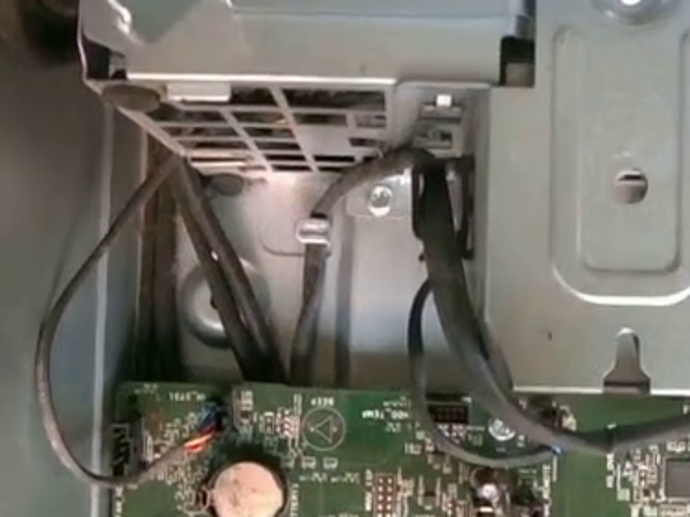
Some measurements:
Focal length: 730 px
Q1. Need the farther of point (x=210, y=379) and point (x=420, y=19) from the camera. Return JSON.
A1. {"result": "point (x=210, y=379)"}

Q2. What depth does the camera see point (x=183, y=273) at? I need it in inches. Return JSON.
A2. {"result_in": 8.9}

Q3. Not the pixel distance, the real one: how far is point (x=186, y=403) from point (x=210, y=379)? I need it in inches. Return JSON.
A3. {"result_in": 0.7}

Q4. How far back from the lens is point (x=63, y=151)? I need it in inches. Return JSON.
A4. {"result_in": 7.2}

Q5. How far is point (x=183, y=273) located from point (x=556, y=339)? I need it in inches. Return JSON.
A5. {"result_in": 5.3}

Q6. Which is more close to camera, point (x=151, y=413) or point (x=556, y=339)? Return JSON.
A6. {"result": "point (x=556, y=339)"}

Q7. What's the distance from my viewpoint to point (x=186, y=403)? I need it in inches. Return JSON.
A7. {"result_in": 8.2}

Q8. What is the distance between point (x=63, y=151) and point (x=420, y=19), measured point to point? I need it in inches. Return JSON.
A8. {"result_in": 3.9}

